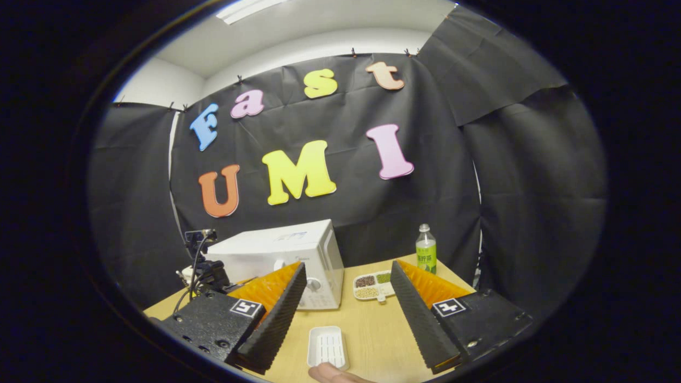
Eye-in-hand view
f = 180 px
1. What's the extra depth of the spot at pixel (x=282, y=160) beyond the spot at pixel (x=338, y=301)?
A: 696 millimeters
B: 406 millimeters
B
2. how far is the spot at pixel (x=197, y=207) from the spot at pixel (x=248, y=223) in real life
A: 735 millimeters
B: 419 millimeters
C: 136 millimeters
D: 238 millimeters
B
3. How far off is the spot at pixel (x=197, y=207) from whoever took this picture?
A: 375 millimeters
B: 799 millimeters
B
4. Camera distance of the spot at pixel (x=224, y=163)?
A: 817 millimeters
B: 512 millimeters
A
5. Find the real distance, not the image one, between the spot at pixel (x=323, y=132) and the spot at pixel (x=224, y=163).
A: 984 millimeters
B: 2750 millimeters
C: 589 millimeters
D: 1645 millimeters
C
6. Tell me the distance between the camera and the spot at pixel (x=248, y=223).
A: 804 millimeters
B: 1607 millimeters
A
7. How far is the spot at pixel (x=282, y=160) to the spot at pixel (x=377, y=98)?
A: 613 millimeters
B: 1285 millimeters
A
